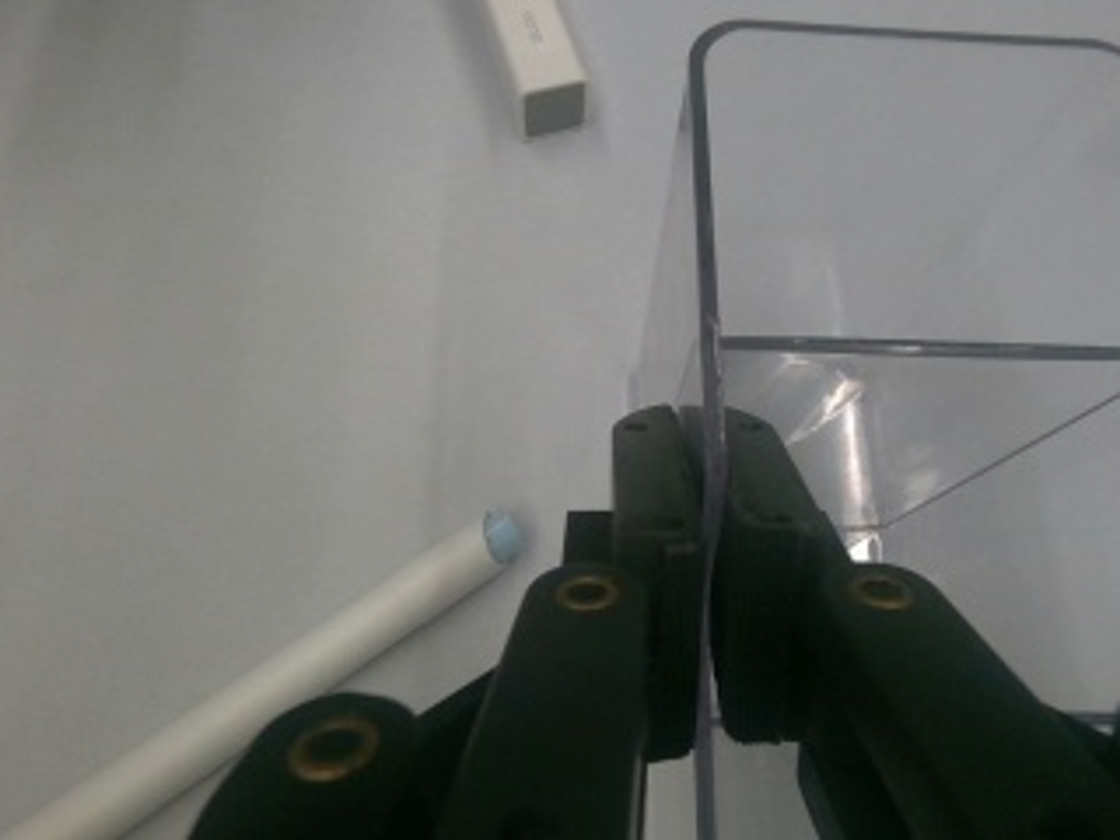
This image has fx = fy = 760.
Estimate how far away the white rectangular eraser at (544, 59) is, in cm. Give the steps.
Physical size ≈ 2.0 cm
Endpoints: (501, 73), (574, 50)
Size in the image = √((574 - 501)² + (73 - 50)²) = 77 px
Distance from the camera = focal length × physical size / size in the image = 760 × 2.0 / 77 = 19.7 cm
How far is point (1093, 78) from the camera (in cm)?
9.8
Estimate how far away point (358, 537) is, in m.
0.173
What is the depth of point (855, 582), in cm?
7.4
